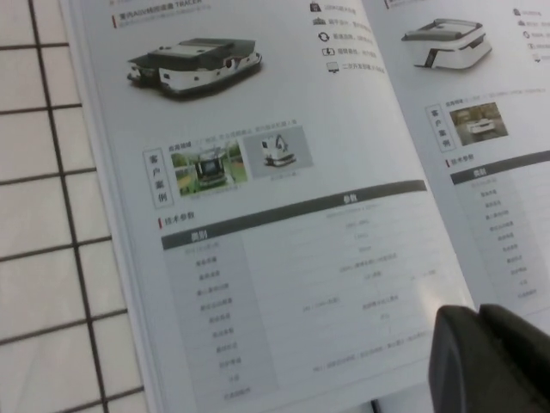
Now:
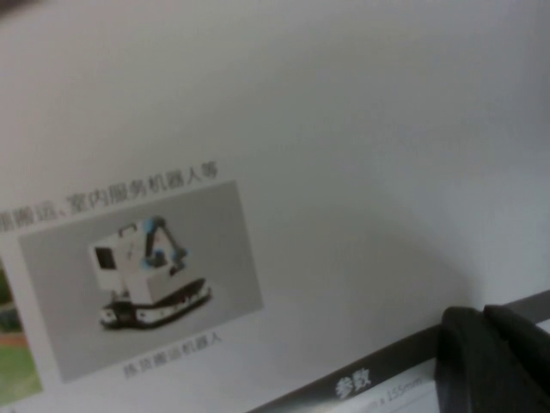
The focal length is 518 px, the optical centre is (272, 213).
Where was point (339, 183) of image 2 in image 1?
[330, 147]
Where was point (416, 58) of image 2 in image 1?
[352, 114]
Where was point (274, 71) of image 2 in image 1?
[308, 116]
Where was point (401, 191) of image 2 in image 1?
[351, 151]
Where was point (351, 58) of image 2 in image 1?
[331, 113]
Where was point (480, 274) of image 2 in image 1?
[383, 180]
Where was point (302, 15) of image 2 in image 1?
[315, 102]
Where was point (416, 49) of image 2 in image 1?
[352, 111]
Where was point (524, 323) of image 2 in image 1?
on the gripper
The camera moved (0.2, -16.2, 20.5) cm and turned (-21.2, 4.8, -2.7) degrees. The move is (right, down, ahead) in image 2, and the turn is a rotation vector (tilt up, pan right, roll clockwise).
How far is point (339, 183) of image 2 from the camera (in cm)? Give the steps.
In image 1: (330, 147)
Lens distortion: small
With the camera's turn undone = (330, 147) rotated by (21.2, -4.8, 2.7) degrees = (299, -64)
Shift in y = -64 − 183 = -247 px
Pixels from centre = -64 − 213 = -277 px
Depth = (focal length × move down − pixels from centre × move ahead) / shift = (518 × (-16.2) − (-277) × 20.5) / (-247) = (-8391.6 − (-5678.5)) / (-247) = -2713.1 / (-247) = 11.0 cm
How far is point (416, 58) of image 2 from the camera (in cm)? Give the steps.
In image 1: (352, 114)
Lens distortion: small
With the camera's turn undone = (352, 114) rotated by (21.2, -4.8, 2.7) degrees = (327, -105)
Shift in y = -105 − 58 = -163 px
Pixels from centre = -105 − 213 = -318 px
Depth = (focal length × move down − pixels from centre × move ahead) / shift = (518 × (-16.2) − (-318) × 20.5) / (-163) = (-8391.6 − (-6519)) / (-163) = -1872.6 / (-163) = 11.5 cm
